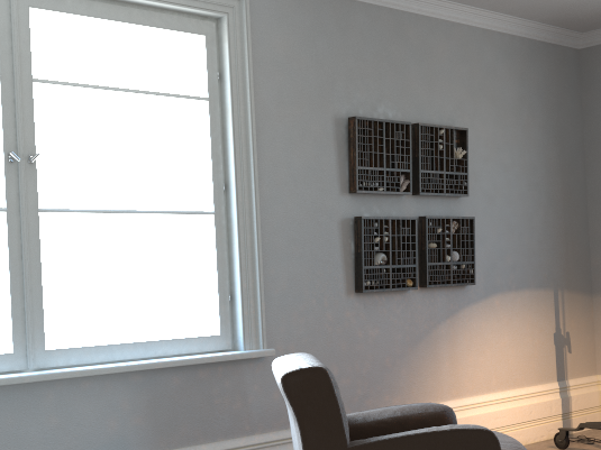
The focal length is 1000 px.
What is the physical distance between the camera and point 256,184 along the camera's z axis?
4960mm

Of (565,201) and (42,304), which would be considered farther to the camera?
(565,201)

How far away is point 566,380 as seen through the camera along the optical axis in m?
6.85

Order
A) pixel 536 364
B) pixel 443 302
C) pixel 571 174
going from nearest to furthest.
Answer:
pixel 443 302 → pixel 536 364 → pixel 571 174

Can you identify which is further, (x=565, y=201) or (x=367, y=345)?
(x=565, y=201)

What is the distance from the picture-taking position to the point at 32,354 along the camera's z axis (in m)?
4.08

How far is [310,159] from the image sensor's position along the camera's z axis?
209 inches

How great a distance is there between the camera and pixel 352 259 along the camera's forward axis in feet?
17.9

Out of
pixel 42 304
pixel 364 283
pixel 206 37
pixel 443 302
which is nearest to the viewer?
pixel 42 304

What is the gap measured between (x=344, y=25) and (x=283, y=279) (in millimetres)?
1492

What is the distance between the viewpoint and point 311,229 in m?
5.27

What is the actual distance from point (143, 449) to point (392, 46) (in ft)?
9.13

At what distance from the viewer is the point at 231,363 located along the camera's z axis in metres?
4.80

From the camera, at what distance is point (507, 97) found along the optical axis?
6.62 m

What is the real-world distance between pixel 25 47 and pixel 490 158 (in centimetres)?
327

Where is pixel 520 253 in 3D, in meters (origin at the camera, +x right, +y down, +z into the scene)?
(1.42, 0.19, 6.60)

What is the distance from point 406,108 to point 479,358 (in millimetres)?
1605

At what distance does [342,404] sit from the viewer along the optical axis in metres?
3.57

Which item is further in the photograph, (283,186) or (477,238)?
(477,238)

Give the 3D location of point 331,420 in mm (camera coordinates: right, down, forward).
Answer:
(111, 692, 3515)

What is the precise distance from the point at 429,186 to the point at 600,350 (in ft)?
6.98

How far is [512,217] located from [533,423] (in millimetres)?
1335

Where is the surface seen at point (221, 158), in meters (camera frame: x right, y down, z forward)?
(-0.39, -0.33, 4.92)
